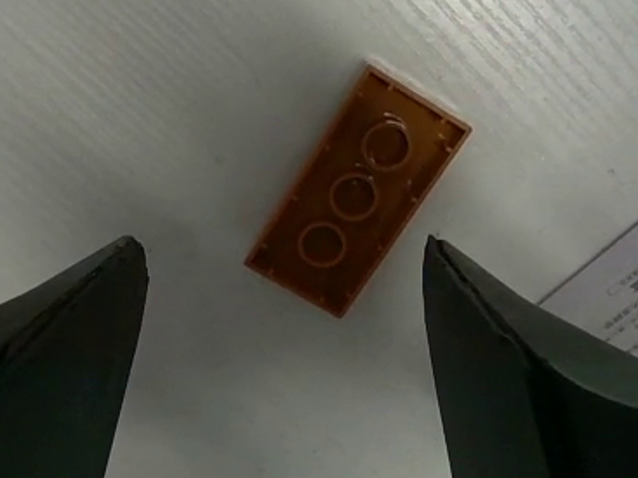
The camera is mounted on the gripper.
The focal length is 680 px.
lens-to-spot at (2, 131) distance: 187 mm
straight-line distance the spot at (39, 96) to the spot at (322, 237): 87 mm
larger camera distance the spot at (543, 235) or the spot at (505, 331): the spot at (543, 235)
